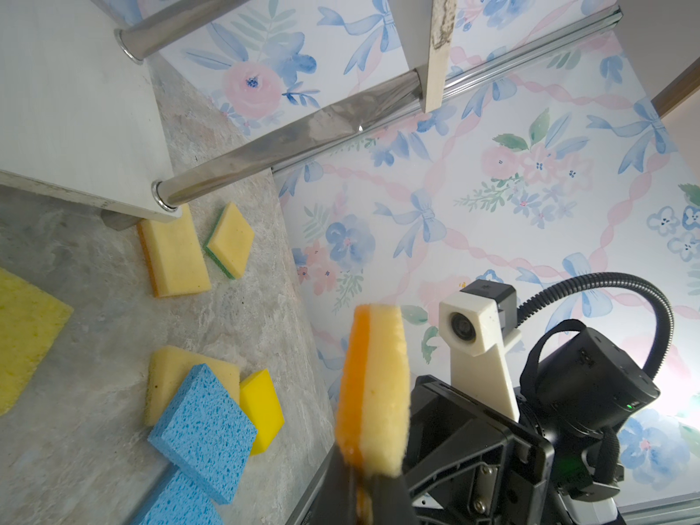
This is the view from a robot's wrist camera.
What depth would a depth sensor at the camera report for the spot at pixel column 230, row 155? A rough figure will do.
Looks like 29cm.
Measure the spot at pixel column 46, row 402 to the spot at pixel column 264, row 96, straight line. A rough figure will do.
About 63cm, straight-line.
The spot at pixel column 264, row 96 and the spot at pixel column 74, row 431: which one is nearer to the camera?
The spot at pixel column 74, row 431 is closest.
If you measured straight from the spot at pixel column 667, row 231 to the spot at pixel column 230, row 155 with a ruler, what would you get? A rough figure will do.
roughly 89cm
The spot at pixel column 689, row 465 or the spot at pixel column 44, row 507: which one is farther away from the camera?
Looks like the spot at pixel column 689, row 465.
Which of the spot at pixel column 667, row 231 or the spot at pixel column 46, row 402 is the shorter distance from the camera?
Closer: the spot at pixel column 46, row 402
